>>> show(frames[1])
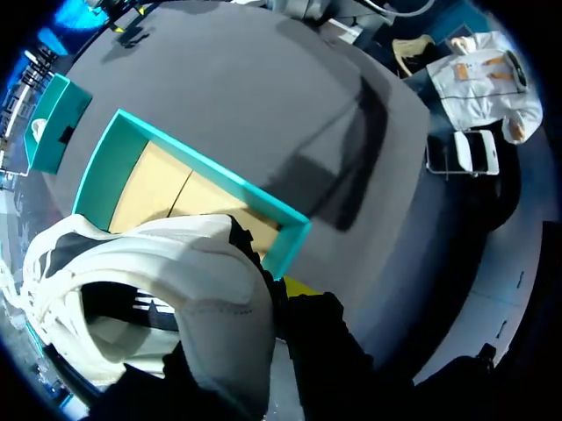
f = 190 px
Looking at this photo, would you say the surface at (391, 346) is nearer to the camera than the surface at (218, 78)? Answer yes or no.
No.

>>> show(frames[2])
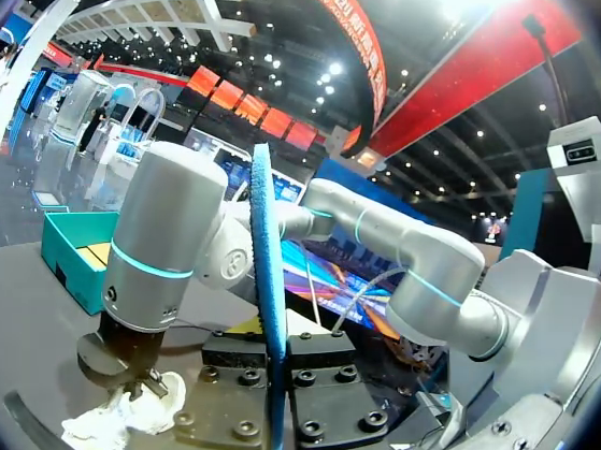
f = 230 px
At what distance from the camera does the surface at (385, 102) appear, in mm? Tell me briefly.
Around 4790mm.

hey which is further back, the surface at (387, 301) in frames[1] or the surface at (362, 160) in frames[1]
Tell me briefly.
The surface at (387, 301) in frames[1], it's more distant.

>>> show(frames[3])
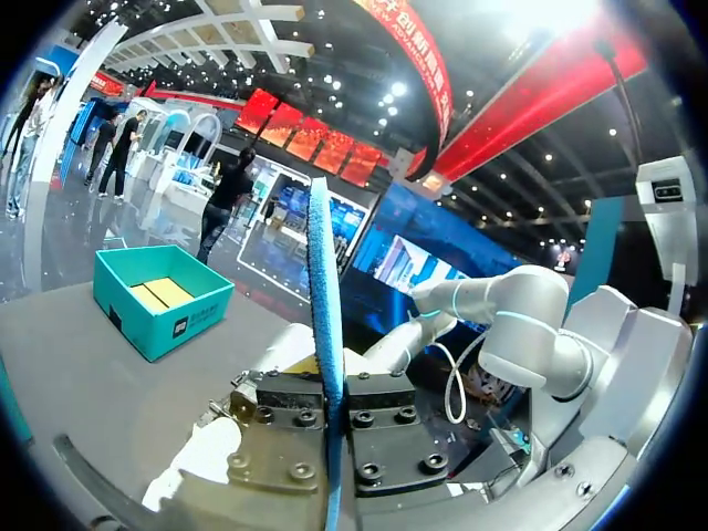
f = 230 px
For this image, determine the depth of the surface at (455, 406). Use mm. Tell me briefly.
Depth: 2199mm.

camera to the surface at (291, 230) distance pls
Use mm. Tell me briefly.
Somewhere near 6143mm.

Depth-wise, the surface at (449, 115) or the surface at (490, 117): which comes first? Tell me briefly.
It looks like the surface at (490, 117) is nearer.

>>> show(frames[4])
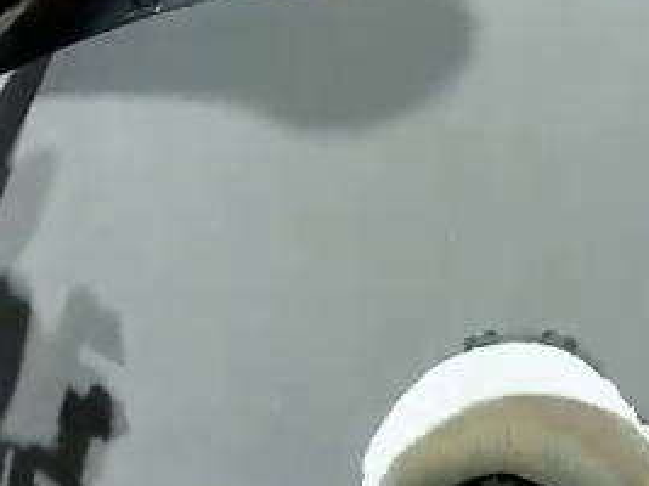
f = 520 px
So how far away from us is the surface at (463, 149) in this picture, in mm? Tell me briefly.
The depth is 231mm.

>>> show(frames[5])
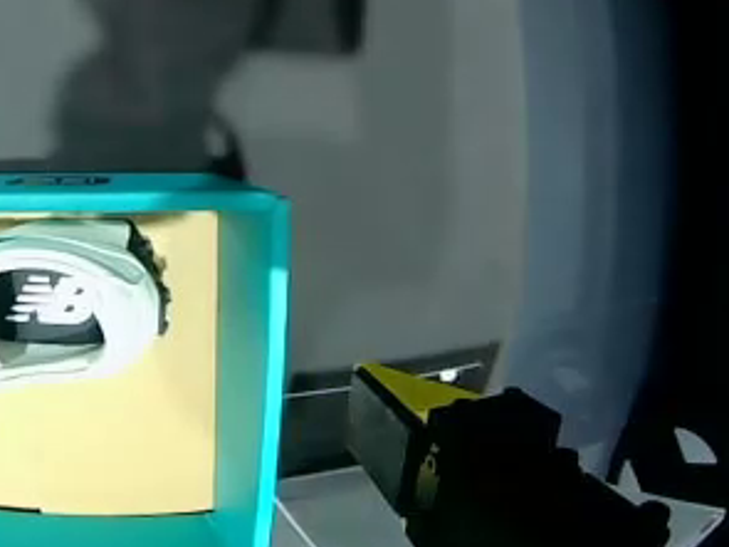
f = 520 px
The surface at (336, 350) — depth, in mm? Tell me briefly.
Depth: 428mm.

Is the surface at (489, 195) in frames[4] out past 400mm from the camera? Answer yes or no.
No.

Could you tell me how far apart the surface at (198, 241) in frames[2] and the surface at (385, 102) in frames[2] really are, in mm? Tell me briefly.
Looks like 5942mm.

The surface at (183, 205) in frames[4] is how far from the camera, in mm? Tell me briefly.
The depth is 283mm.

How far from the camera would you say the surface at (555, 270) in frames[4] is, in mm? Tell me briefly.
Its depth is about 189mm.

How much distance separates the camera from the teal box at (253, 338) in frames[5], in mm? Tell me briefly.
It's roughly 276mm from the lens.

